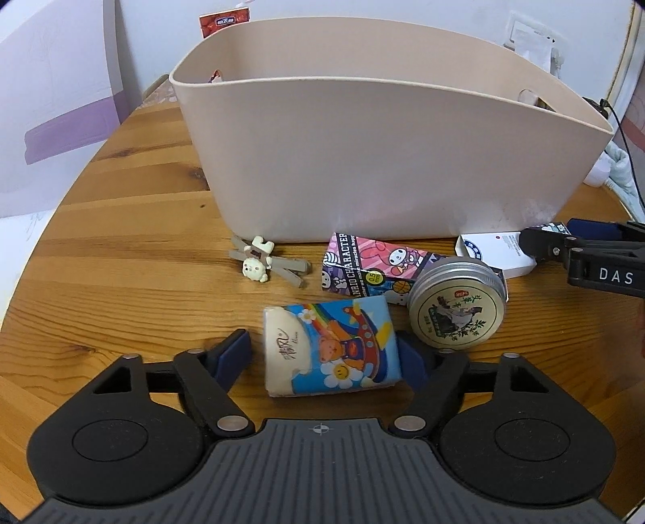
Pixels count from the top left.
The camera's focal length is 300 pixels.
How far is the beige bin located at <382, 161> from where the picture was taken? [centimetres] Round it. Digits only. 13
Please tell me the depth of the tabletop located at <121, 249> as seen from the camera. [centimetres] Round it. Digits only. 20
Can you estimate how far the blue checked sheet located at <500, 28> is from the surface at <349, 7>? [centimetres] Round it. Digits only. No blue checked sheet visible.
